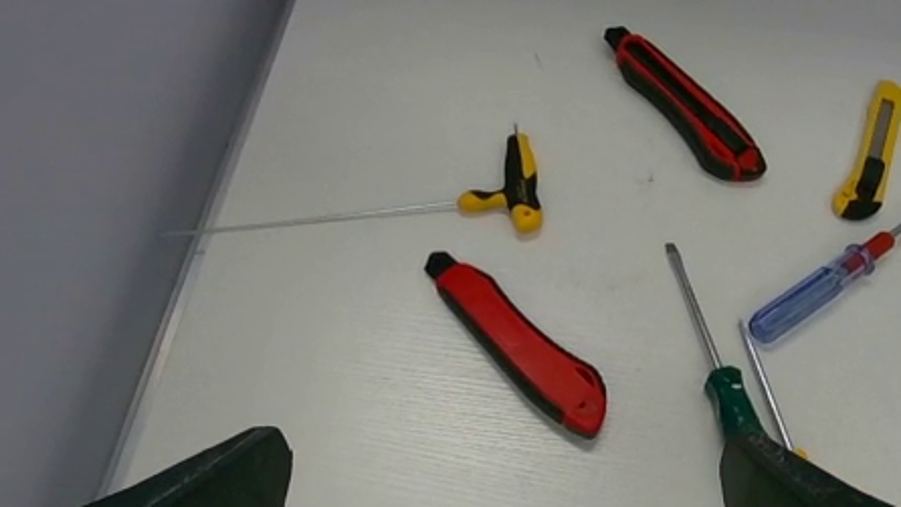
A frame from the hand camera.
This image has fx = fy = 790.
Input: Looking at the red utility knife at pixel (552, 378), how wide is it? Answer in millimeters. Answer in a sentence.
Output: The physical width of the red utility knife at pixel (552, 378) comes out to 32 mm.
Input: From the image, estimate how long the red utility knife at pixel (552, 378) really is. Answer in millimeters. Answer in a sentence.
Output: The overall length of the red utility knife at pixel (552, 378) works out to 153 mm.
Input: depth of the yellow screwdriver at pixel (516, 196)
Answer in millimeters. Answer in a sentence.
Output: Relative to the camera, the yellow screwdriver at pixel (516, 196) sits at a depth of 526 mm.
